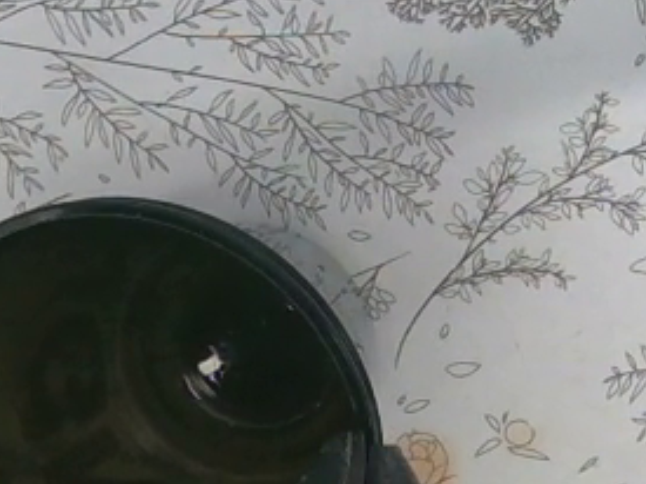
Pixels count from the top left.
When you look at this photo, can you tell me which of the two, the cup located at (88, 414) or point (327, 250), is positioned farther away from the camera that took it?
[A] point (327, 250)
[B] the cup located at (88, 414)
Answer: A
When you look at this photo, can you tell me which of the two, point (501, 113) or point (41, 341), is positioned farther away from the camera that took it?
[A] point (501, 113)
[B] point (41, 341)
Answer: A
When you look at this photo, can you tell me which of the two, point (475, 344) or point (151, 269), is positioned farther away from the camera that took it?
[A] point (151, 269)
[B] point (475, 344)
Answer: B
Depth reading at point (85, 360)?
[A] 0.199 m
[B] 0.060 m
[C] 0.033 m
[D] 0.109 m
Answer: A
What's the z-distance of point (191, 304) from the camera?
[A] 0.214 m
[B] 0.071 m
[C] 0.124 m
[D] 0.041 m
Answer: A
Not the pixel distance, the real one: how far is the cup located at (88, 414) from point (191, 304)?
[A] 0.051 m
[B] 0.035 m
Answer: B
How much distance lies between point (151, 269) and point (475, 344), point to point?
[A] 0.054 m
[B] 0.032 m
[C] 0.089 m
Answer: C
